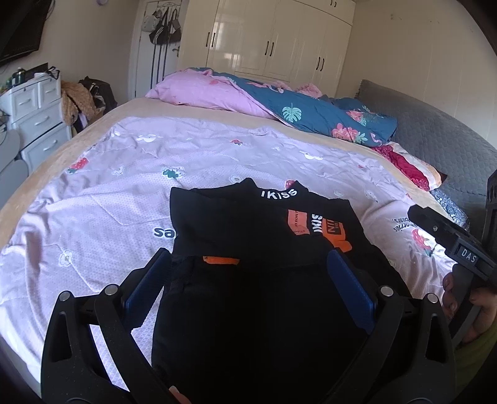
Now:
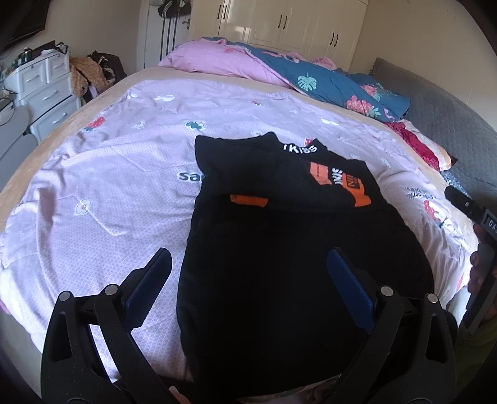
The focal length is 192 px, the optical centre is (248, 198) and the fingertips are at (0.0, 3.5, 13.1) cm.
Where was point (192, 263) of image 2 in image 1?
[164, 326]
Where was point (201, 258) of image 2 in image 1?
[172, 322]
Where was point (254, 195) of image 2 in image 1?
[226, 255]
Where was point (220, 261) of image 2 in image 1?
[190, 325]
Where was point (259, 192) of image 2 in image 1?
[232, 251]
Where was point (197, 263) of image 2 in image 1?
[169, 327]
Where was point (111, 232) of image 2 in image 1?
[91, 288]
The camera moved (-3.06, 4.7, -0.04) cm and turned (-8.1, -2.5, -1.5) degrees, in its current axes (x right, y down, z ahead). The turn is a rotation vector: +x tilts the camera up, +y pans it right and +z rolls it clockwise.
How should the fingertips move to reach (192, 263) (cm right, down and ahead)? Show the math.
Same point in image 1: (164, 326)
Lens distortion: too large to triangulate
Depth by eye ≈ 17.7 cm
Right of the camera ≈ -5.5 cm
Down from the camera ≈ 6.5 cm
Offset = (right, down, depth) − fingertips = (-5.5, 6.5, 17.7) − (0.0, 3.5, 13.1) = (-5.5, 3.0, 4.6) cm
Between the fingers? no
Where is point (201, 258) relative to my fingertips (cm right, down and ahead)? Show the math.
Same point in image 1: (172, 322)
Lens distortion: too large to triangulate
Depth by eye ≈ 18.5 cm
Right of the camera ≈ -4.8 cm
Down from the camera ≈ 6.2 cm
Offset = (right, down, depth) − fingertips = (-4.8, 6.2, 18.5) − (0.0, 3.5, 13.1) = (-4.8, 2.7, 5.4) cm
Between the fingers? no
